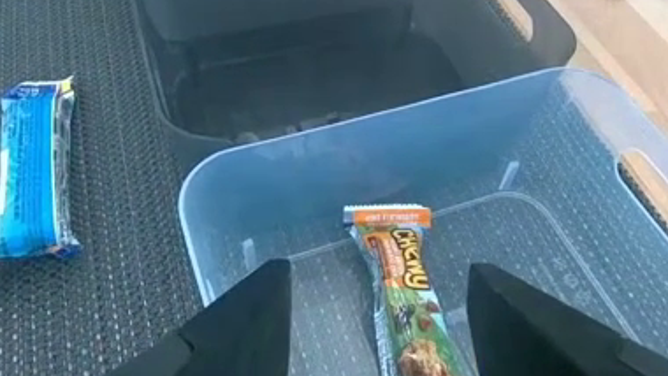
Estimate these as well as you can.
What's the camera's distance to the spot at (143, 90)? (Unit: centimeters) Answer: 35.1 cm from the camera.
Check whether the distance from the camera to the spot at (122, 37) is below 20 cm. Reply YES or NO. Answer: NO
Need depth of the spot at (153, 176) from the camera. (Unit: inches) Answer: It's about 12.2 in away.
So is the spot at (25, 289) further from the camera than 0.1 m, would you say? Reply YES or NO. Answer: YES
